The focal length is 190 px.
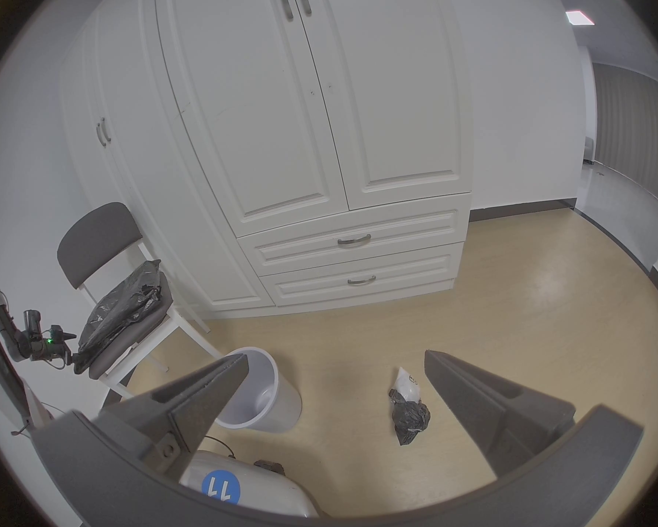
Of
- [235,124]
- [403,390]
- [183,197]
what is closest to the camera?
[235,124]

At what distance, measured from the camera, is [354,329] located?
754 millimetres

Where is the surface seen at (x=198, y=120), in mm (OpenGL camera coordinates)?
(-368, 399, -388)

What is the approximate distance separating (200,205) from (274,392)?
23.75 inches

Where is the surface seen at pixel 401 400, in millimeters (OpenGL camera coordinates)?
(203, -383, -445)

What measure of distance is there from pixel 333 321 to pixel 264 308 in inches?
13.16

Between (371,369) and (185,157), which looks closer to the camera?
(185,157)

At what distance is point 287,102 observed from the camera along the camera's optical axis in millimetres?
379

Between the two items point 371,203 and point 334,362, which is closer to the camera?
point 371,203

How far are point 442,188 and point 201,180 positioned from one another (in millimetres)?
740

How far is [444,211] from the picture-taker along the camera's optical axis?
535 mm

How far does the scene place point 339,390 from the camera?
1.870 feet

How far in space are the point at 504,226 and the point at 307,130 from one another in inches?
55.41

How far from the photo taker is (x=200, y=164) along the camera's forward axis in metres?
0.471

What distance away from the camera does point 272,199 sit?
0.544 m

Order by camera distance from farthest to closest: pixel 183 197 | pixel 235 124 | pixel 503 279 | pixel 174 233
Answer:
pixel 503 279, pixel 174 233, pixel 183 197, pixel 235 124

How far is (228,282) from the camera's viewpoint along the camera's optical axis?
77.3cm

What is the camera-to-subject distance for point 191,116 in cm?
37.9

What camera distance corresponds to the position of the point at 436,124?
0.389m

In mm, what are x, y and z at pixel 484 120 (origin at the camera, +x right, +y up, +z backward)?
(883, 810, -726)

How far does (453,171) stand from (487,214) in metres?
0.981

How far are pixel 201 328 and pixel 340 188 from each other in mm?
1045
